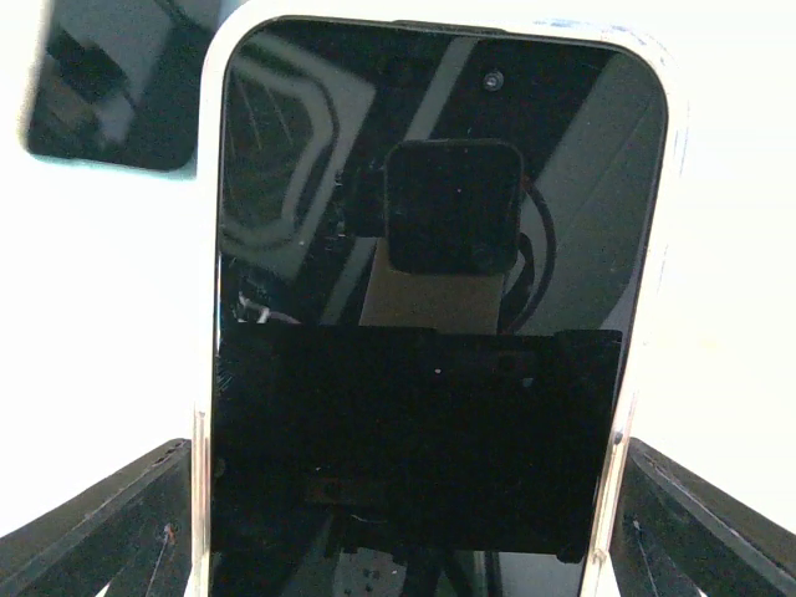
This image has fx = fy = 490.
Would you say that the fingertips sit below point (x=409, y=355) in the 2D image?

Yes

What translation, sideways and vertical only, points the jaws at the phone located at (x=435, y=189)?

Right by 0.5cm / up by 5.3cm

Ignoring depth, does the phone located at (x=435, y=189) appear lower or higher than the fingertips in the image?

Higher

